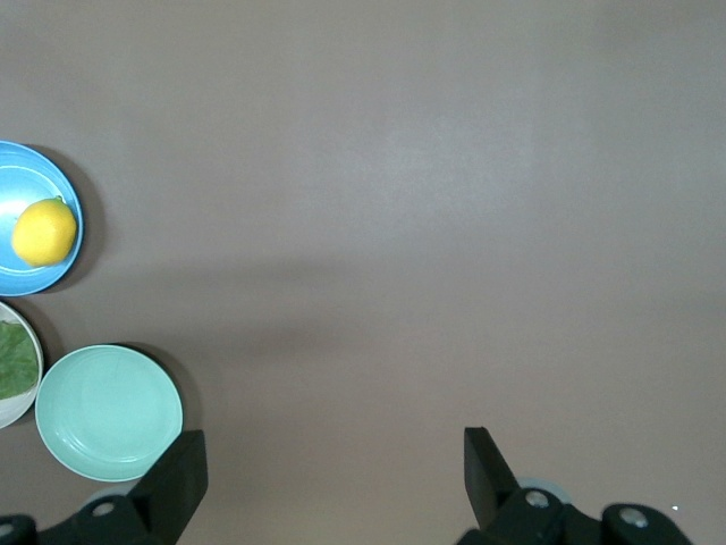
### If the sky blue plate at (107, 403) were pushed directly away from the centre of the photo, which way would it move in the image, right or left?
left

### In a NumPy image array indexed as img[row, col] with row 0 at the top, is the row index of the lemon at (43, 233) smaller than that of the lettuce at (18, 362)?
yes

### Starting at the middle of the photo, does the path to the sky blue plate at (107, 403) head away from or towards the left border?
towards

